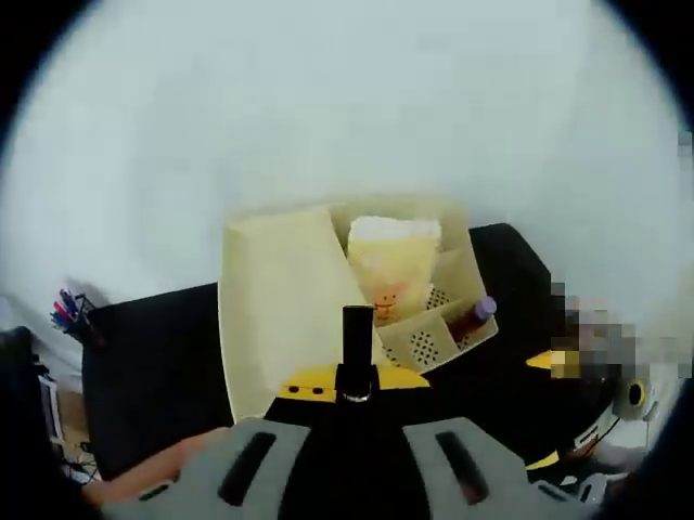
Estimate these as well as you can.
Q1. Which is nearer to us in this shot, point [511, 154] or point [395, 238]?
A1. The closer one is point [395, 238].

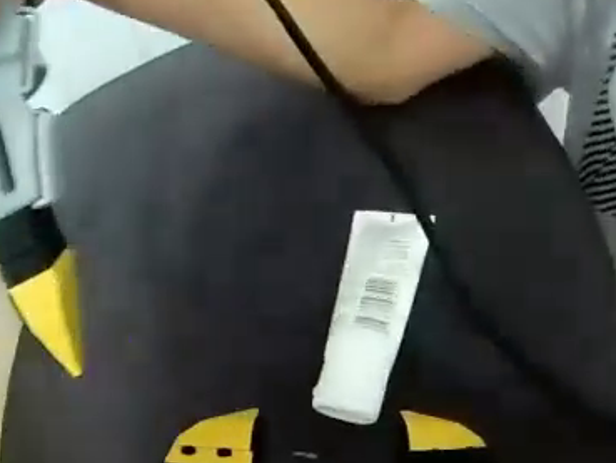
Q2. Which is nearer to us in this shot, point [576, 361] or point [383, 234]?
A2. The closer one is point [576, 361].

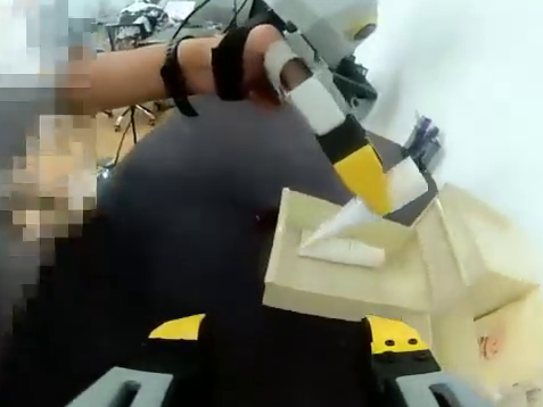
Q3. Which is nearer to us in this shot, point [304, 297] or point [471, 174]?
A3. The closer one is point [304, 297].

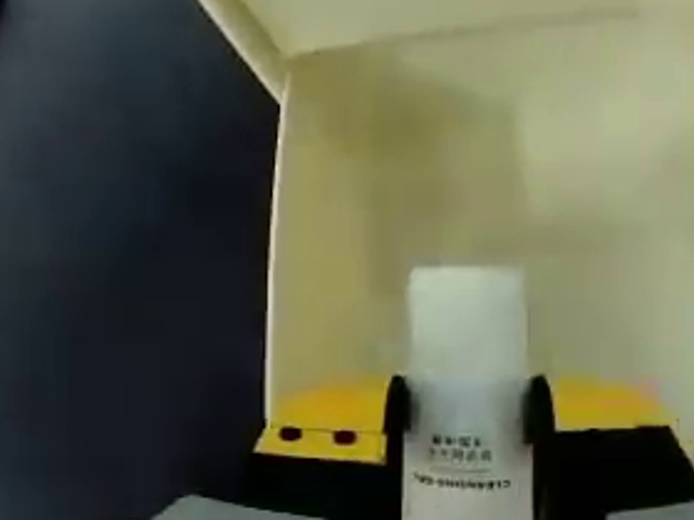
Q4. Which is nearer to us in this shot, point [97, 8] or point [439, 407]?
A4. The closer one is point [439, 407].

